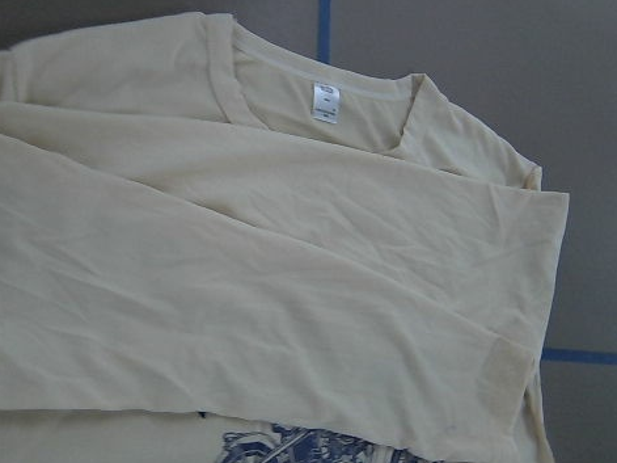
(1) How far off is point (417, 155) from whoever took this picture? Tell me briefly.
Solution: Looks like 18 in.
(2) how much farther is point (419, 278) compared to point (130, 51)
Tell me briefly.
Solution: It's 4 in deeper.
(3) Depth to point (199, 378), please. Tell me briefly.
Solution: 13 in, roughly.
(4) Could you tell me how far apart point (322, 341) and point (419, 278) really are? Tell me briefly.
Solution: Somewhere around 4 in.
